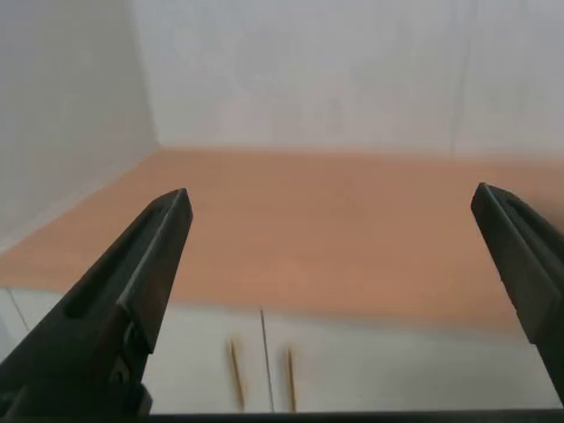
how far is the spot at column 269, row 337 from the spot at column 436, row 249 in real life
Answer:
Somewhere around 261 mm.
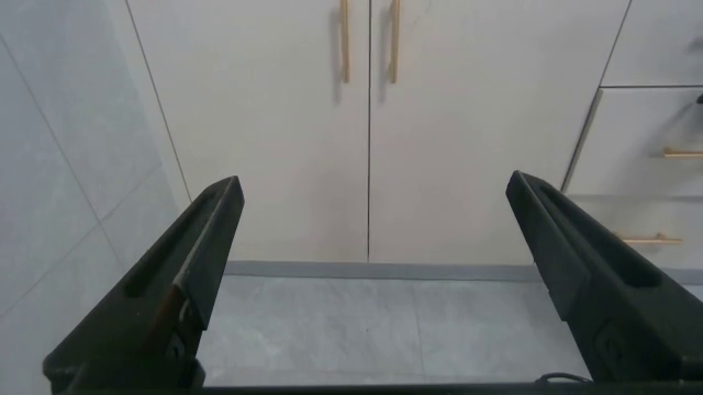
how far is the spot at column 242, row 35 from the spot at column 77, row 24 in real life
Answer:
Somewhere around 239 mm.
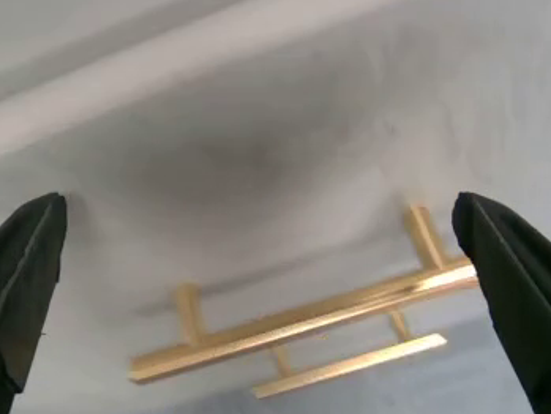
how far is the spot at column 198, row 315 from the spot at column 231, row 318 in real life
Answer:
Somewhere around 31 mm.
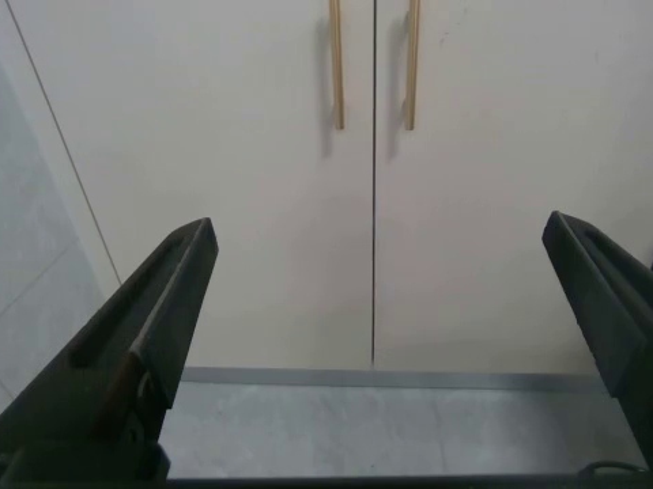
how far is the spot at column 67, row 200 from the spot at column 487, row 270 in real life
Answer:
Somewhere around 614 mm.
